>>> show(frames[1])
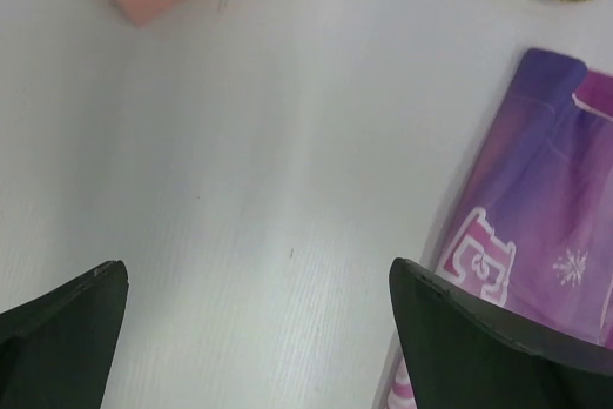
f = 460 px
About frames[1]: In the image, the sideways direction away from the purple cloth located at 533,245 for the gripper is left.
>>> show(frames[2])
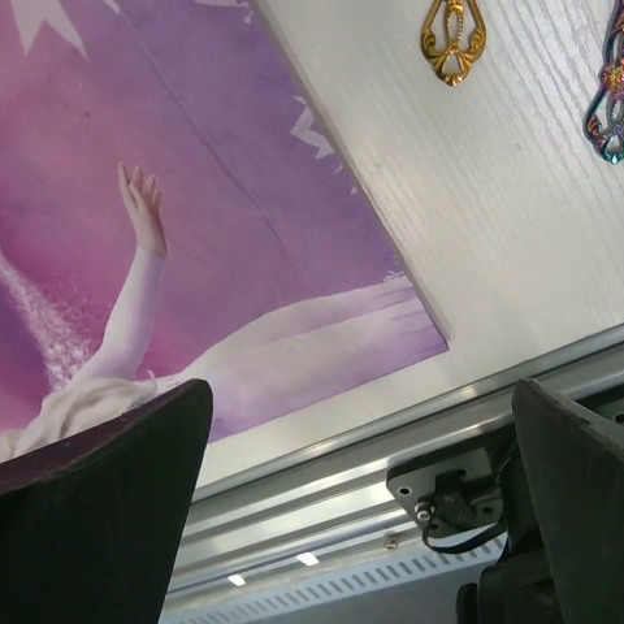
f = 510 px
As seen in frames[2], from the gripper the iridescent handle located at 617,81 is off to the right.
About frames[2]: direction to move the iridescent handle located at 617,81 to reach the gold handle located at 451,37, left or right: left
